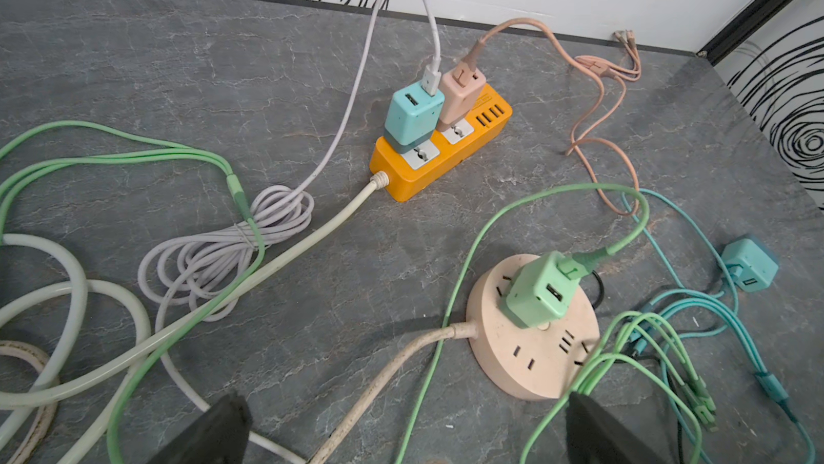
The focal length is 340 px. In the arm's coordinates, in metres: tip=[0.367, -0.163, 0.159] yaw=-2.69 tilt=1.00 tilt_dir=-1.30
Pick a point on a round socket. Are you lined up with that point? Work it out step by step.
Round socket: at (530, 362)
Spot straight below the gripper: (346, 417)
Gap right in the picture ≈ 0.129 m
Gap up in the picture ≈ 0.031 m
Picture right, in the arm's axes = (cos(yaw), sin(yaw)) = (cos(-2.69), sin(-2.69)) = (-0.900, -0.436)
Picture up, in the arm's axes = (-sin(yaw), cos(yaw)) = (0.436, -0.900)
Move = gap right × picture right + gap up × picture up = 0.129 × (-0.900, -0.436) + 0.031 × (0.436, -0.900) = (-0.103, -0.084) m
Goal = tip + move = (0.367, -0.163) + (-0.103, -0.084) = (0.264, -0.247) m
Distance to move = √((-0.103)² + (-0.084)²) = 0.133 m
Lined up (within 0.02 m)? 0.133 ≥ 0.02, so no
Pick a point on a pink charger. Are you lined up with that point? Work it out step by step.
Pink charger: at (461, 94)
Spot straight below the gripper: (346, 417)
Gap right in the picture ≈ 0.073 m
Gap up in the picture ≈ 0.215 m
Picture right, in the arm's axes = (cos(yaw), sin(yaw)) = (cos(-2.69), sin(-2.69)) = (-0.900, -0.436)
Picture up, in the arm's axes = (-sin(yaw), cos(yaw)) = (0.436, -0.900)
Move = gap right × picture right + gap up × picture up = 0.073 × (-0.900, -0.436) + 0.215 × (0.436, -0.900) = (0.028, -0.225) m
Goal = tip + move = (0.367, -0.163) + (0.028, -0.225) = (0.395, -0.388) m
Distance to move = √(0.028² + (-0.225)²) = 0.227 m
Lined up (within 0.02 m)? 0.227 ≥ 0.02, so no
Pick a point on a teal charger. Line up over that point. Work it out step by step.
Teal charger: at (411, 115)
Spot straight below the gripper: (346, 417)
Gap right in the picture ≈ 0.030 m
Gap up in the picture ≈ 0.185 m
Picture right, in the arm's axes = (cos(yaw), sin(yaw)) = (cos(-2.69), sin(-2.69)) = (-0.900, -0.436)
Picture up, in the arm's axes = (-sin(yaw), cos(yaw)) = (0.436, -0.900)
Move = gap right × picture right + gap up × picture up = 0.030 × (-0.900, -0.436) + 0.185 × (0.436, -0.900) = (0.054, -0.180) m
Goal = tip + move = (0.367, -0.163) + (0.054, -0.180) = (0.421, -0.343) m
Distance to move = √(0.054² + (-0.180)²) = 0.188 m
Lined up before the move (within 0.02 m)? 0.188 ≥ 0.02, so no
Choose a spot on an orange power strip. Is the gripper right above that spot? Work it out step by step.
Orange power strip: at (443, 154)
Spot straight below the gripper: (346, 417)
Gap right in the picture ≈ 0.073 m
Gap up in the picture ≈ 0.191 m
Picture right, in the arm's axes = (cos(yaw), sin(yaw)) = (cos(-2.69), sin(-2.69)) = (-0.900, -0.436)
Picture up, in the arm's axes = (-sin(yaw), cos(yaw)) = (0.436, -0.900)
Move = gap right × picture right + gap up × picture up = 0.073 × (-0.900, -0.436) + 0.191 × (0.436, -0.900) = (0.018, -0.204) m
Goal = tip + move = (0.367, -0.163) + (0.018, -0.204) = (0.385, -0.367) m
Distance to move = √(0.018² + (-0.204)²) = 0.205 m
Lined up (within 0.02 m)? 0.205 ≥ 0.02, so no
